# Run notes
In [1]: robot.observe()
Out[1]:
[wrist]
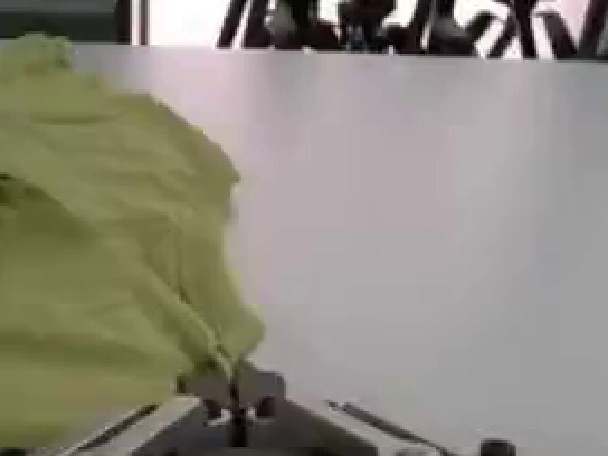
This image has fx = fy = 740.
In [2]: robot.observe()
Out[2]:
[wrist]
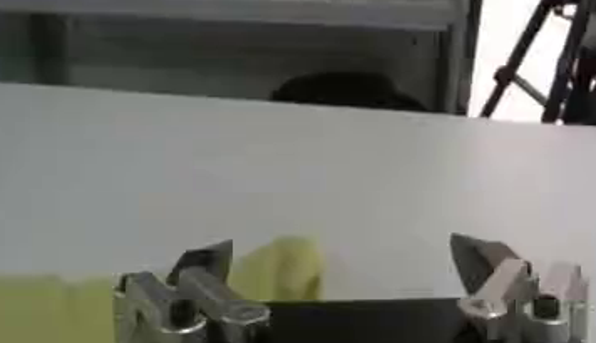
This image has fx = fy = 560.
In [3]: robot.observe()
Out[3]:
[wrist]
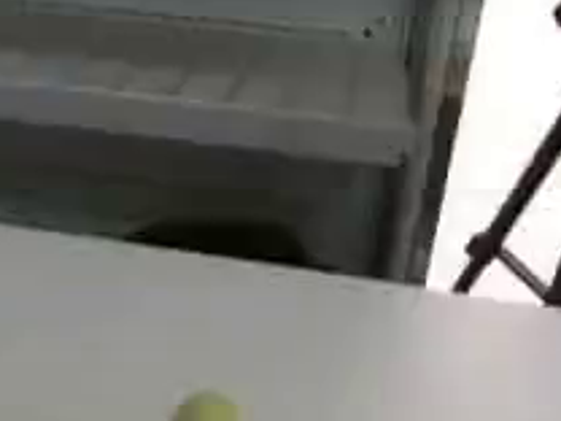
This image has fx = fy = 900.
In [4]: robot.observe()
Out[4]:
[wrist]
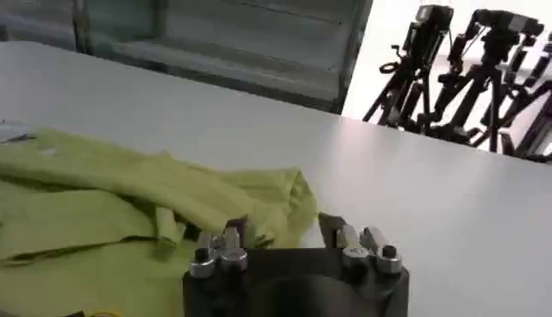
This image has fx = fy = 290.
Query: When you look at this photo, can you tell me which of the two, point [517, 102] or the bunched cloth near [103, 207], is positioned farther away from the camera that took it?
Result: point [517, 102]
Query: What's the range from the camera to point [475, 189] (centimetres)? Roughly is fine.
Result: 40 cm
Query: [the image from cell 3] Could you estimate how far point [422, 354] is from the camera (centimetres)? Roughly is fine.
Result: 35 cm
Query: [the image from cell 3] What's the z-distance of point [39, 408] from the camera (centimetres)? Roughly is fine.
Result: 28 cm
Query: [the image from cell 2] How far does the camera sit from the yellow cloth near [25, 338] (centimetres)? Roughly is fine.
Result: 23 cm
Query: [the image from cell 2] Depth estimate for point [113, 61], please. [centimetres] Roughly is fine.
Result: 133 cm
